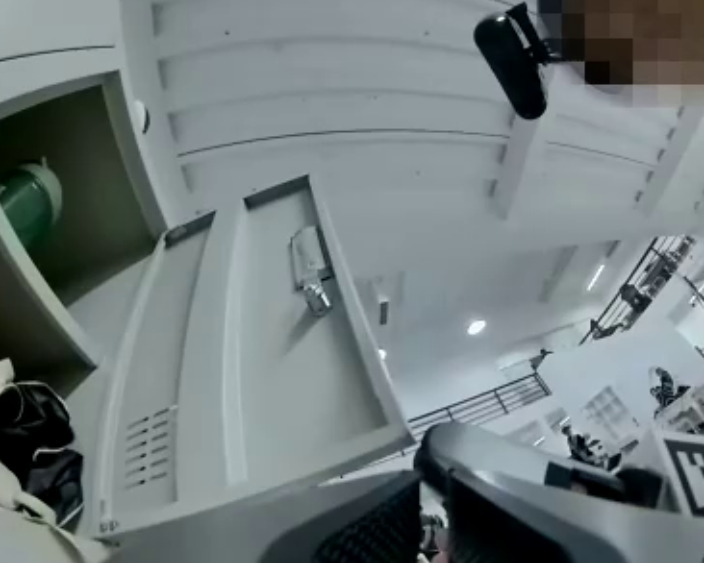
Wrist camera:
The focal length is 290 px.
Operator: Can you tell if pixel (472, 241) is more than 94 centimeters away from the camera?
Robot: Yes
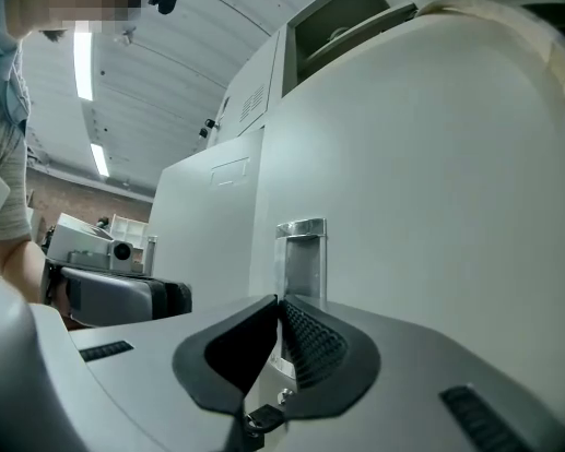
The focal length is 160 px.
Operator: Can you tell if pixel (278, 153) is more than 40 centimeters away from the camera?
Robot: No
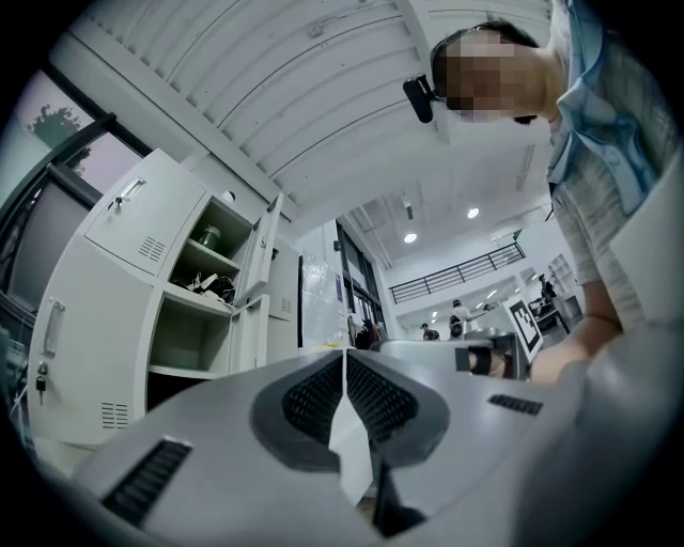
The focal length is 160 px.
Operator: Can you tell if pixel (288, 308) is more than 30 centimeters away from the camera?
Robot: Yes
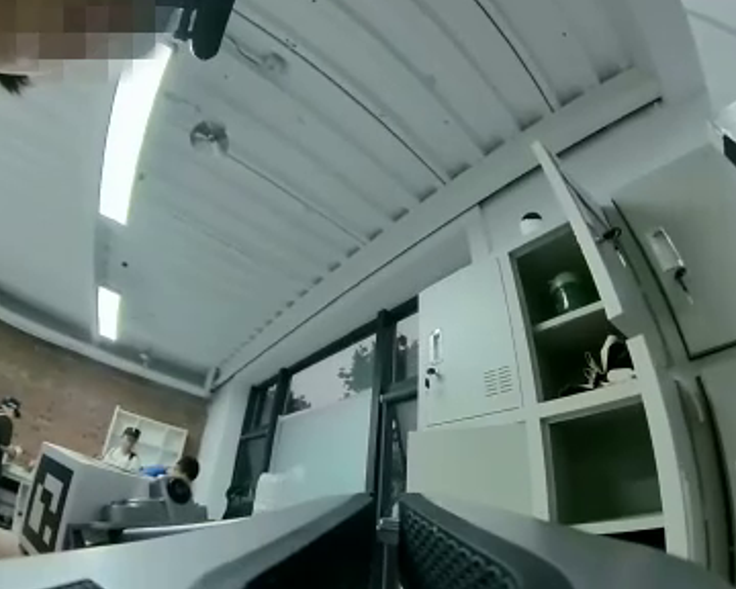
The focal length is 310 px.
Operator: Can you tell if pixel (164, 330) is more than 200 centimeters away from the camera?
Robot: Yes
